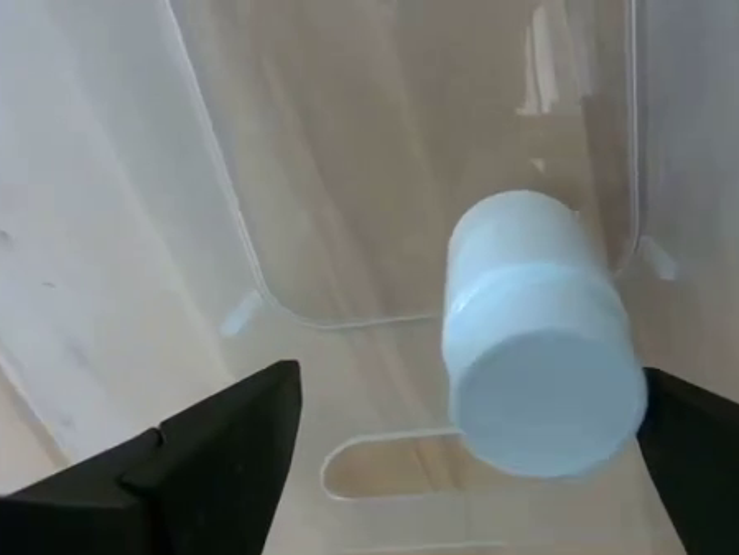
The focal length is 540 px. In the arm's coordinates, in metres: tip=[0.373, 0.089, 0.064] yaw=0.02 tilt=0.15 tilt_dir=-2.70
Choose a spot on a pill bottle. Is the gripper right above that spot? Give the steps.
Pill bottle: at (543, 336)
Spot straight below the gripper: (475, 394)
Offset right in the picture ≈ 0.011 m
Offset up in the picture ≈ 0.019 m
Picture right, in the arm's axes = (cos(yaw), sin(yaw)) = (cos(0.02), sin(0.02)) = (1.000, 0.020)
Picture up, in the arm's axes = (-sin(yaw), cos(yaw)) = (-0.020, 1.000)
Move = offset right · picture right + offset up · picture up = 0.011 · (1.000, 0.020) + 0.019 · (-0.020, 1.000) = (0.011, 0.019) m
Target = tip + move = (0.373, 0.089) + (0.011, 0.019) = (0.384, 0.108) m
Distance to move = √(0.011² + 0.019²) = 0.022 m
Lined up (within 0.02 m)? 0.022 ≥ 0.02, so no
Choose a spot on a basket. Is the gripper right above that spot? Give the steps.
Basket: at (389, 196)
Spot straight below the gripper: (475, 394)
Offset right in the picture ≈ -0.030 m
Offset up in the picture ≈ 0.027 m
Picture right, in the arm's axes = (cos(yaw), sin(yaw)) = (cos(0.02), sin(0.02)) = (1.000, 0.020)
Picture up, in the arm's axes = (-sin(yaw), cos(yaw)) = (-0.020, 1.000)
Move = offset right · picture right + offset up · picture up = -0.030 · (1.000, 0.020) + 0.027 · (-0.020, 1.000) = (-0.031, 0.026) m
Target = tip + move = (0.373, 0.089) + (-0.031, 0.026) = (0.342, 0.115) m
Distance to move = √((-0.031)² + 0.026²) = 0.040 m
Lined up (within 0.02 m)? 0.040 ≥ 0.02, so no
